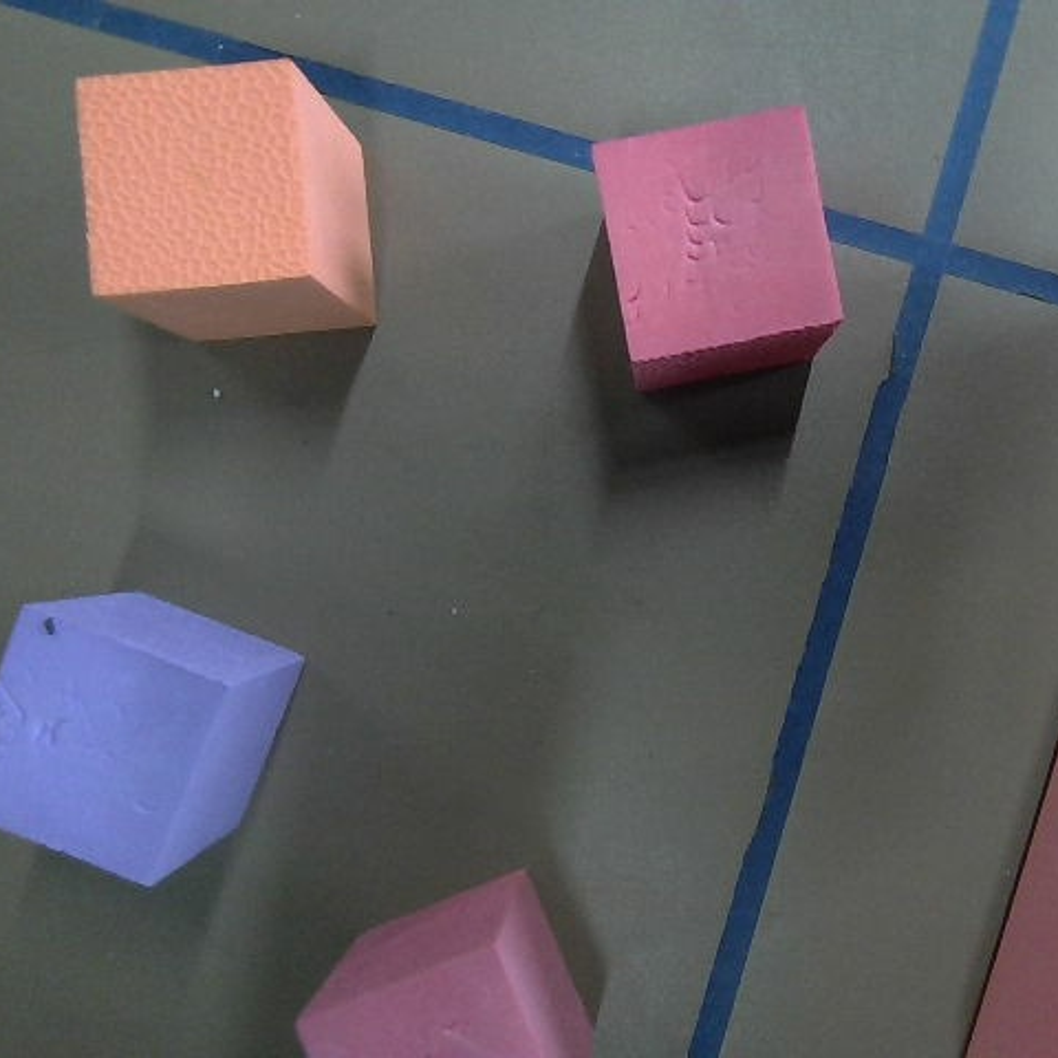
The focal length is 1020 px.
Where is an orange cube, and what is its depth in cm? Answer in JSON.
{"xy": [223, 170], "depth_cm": 27.7}
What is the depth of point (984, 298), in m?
0.339
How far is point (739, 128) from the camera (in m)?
0.280
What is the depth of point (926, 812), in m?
0.337
